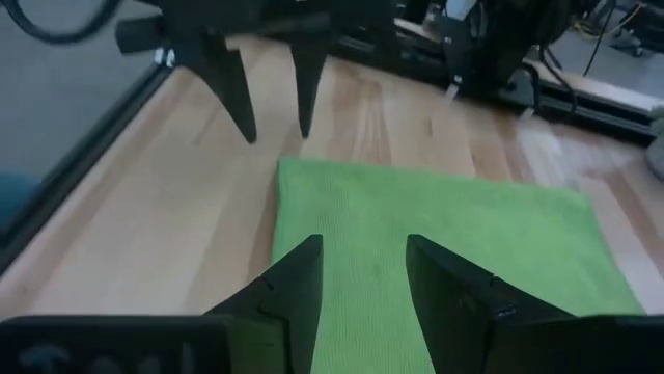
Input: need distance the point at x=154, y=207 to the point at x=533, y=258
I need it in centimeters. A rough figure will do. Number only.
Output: 31
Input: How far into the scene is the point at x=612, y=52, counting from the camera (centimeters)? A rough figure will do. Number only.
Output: 288
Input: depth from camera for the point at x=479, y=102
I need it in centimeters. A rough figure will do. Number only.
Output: 44
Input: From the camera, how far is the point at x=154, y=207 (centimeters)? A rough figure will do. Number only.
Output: 24
